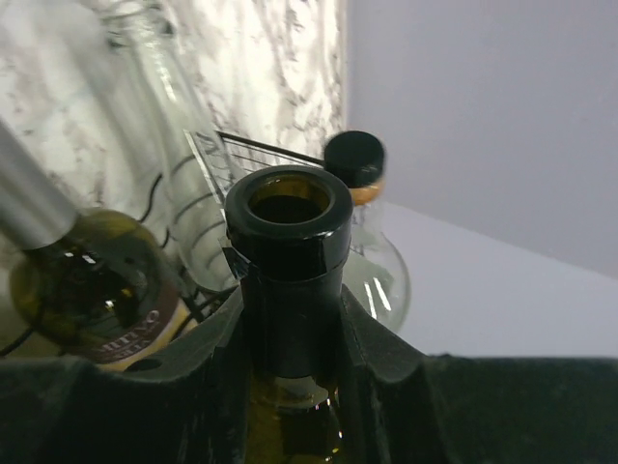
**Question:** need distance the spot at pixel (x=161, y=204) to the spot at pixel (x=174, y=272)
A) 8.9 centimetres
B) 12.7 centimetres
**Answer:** A) 8.9 centimetres

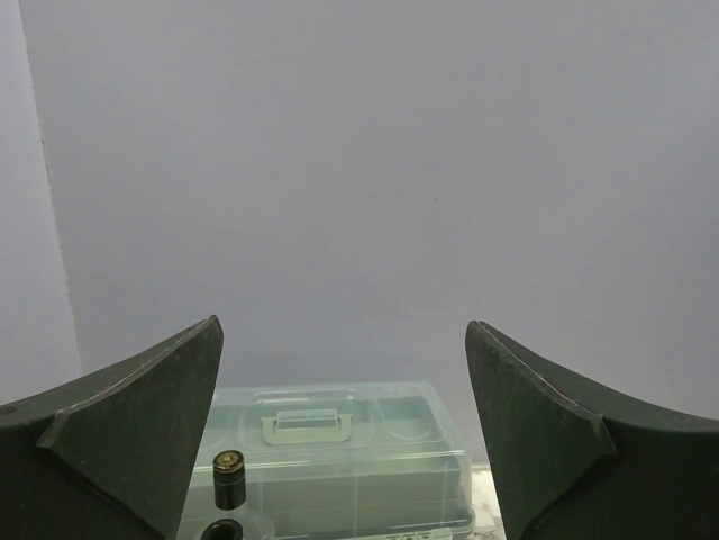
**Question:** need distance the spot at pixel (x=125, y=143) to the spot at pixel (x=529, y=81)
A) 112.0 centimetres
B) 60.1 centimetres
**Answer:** B) 60.1 centimetres

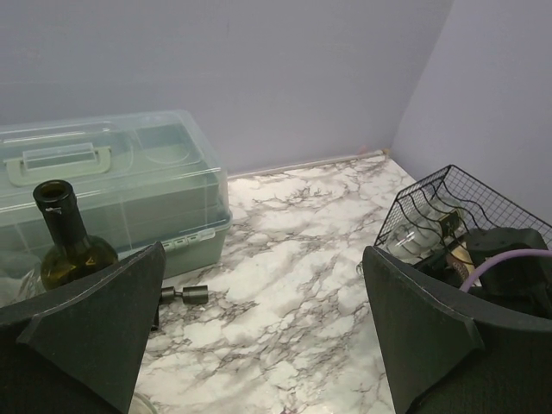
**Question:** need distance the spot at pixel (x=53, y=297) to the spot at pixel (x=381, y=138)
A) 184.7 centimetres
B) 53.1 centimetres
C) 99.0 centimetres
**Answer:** C) 99.0 centimetres

